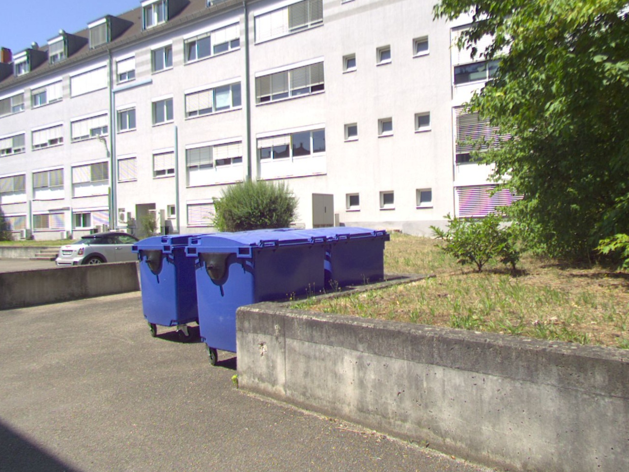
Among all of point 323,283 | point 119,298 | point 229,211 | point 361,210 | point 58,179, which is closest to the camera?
point 323,283

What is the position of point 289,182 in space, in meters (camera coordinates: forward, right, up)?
(23.65, -1.22, 2.55)

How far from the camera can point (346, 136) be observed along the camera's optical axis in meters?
22.0

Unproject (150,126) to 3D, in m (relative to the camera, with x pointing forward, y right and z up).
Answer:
(29.32, -9.86, 6.41)

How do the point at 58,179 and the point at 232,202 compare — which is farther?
the point at 58,179

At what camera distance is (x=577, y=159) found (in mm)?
6329

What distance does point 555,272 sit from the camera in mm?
6153

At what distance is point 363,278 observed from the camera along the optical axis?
593 centimetres

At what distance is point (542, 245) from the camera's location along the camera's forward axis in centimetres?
810

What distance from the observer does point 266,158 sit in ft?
86.5

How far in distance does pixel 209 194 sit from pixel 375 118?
10.5 meters

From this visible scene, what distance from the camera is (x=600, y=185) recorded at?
608cm

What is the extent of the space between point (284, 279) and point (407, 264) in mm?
4197

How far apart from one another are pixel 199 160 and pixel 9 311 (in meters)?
18.8

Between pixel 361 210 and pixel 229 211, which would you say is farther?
pixel 361 210

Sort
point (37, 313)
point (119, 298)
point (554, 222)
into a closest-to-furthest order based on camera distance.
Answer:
point (554, 222), point (37, 313), point (119, 298)

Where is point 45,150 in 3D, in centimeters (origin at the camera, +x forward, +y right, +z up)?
(3605, -1979, 614)

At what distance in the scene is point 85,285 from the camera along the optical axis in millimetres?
10298

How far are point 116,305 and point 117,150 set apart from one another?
24236 millimetres

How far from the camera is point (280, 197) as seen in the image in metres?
19.4

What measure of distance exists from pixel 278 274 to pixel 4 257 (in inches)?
1149

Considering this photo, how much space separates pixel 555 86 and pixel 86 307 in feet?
28.0

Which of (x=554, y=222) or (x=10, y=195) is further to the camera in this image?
(x=10, y=195)
